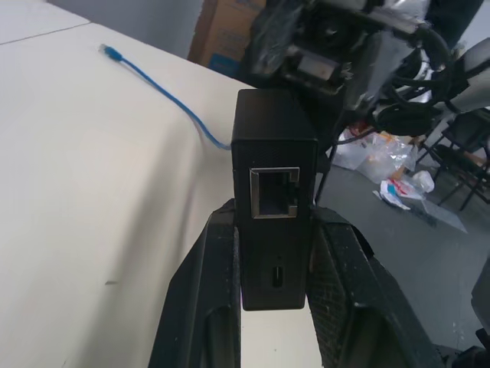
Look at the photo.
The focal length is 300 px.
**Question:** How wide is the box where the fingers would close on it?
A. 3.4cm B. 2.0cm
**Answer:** B

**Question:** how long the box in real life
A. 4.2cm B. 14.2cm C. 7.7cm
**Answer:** C

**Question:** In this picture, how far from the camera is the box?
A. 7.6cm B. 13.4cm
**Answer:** A

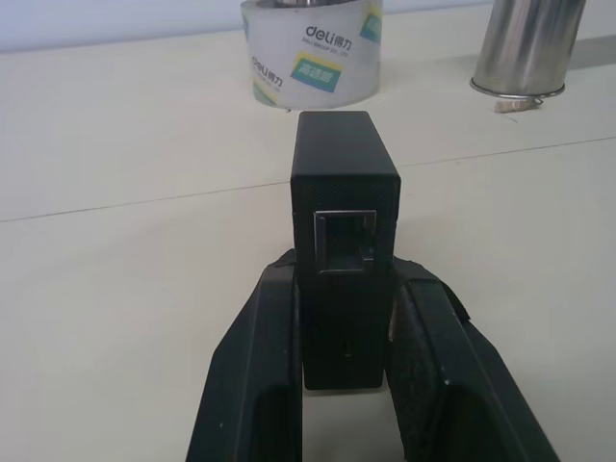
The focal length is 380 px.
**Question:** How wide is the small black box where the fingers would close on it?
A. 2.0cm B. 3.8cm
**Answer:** A

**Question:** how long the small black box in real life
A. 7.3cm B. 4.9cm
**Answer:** A

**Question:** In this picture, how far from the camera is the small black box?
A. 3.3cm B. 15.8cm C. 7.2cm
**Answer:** C

